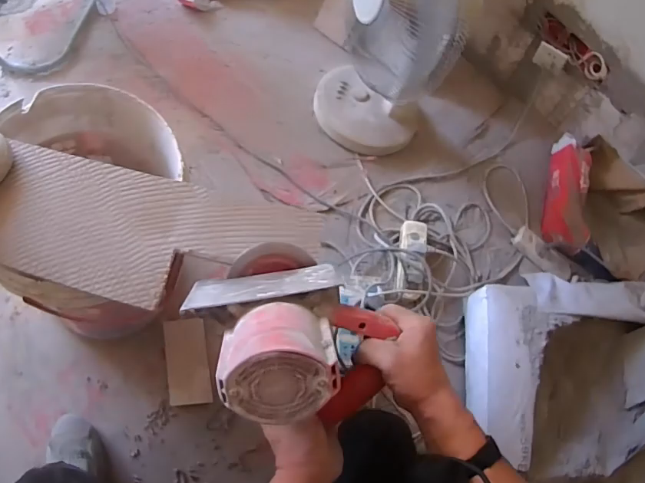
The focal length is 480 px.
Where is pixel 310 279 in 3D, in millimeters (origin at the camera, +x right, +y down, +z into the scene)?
(-11, 37, 458)

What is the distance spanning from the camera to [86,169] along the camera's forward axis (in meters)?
0.507

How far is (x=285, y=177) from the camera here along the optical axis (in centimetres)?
99.6

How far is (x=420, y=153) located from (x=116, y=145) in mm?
710

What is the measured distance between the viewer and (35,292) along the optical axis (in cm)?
46.0

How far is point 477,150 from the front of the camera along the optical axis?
118.7cm

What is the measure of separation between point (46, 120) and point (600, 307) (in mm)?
1118

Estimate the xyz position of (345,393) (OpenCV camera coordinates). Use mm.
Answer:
(28, 156, 469)

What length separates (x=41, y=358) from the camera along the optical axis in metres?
0.706

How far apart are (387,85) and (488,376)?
0.641 metres

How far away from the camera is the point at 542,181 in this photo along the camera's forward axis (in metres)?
1.151

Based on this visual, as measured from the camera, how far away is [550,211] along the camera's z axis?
110.3 centimetres

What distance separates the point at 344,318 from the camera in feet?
1.475

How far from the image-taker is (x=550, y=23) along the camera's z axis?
1044 mm

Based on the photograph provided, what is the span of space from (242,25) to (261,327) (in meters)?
1.018

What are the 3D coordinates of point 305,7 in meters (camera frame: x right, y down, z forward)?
(-0.030, -0.656, 1.225)
